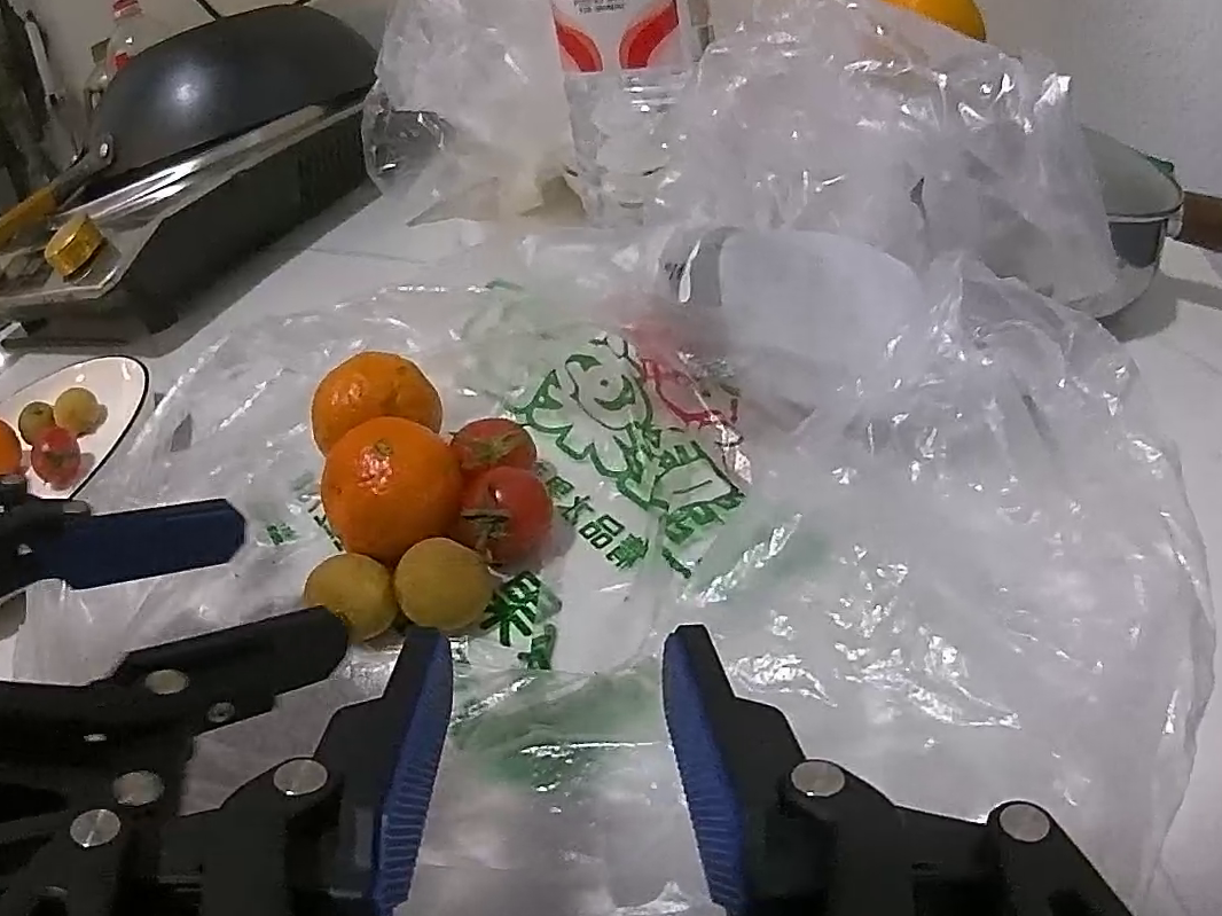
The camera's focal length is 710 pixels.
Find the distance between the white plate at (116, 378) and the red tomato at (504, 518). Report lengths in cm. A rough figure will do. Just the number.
26
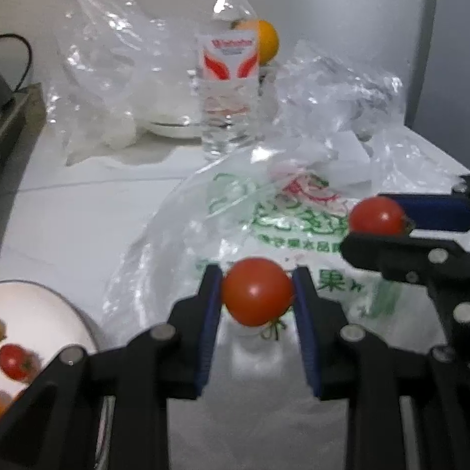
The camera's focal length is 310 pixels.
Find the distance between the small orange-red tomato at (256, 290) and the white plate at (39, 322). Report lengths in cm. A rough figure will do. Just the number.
18
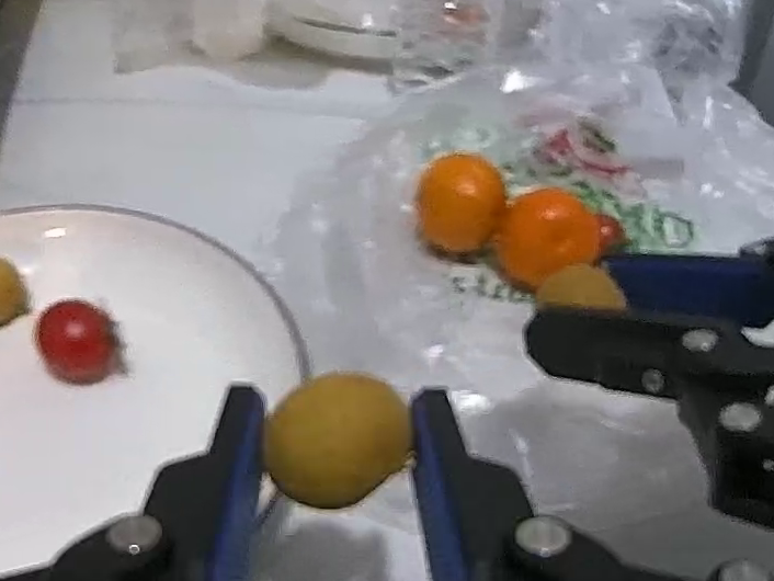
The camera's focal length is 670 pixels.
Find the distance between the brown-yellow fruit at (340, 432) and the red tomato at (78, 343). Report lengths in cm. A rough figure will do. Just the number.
13
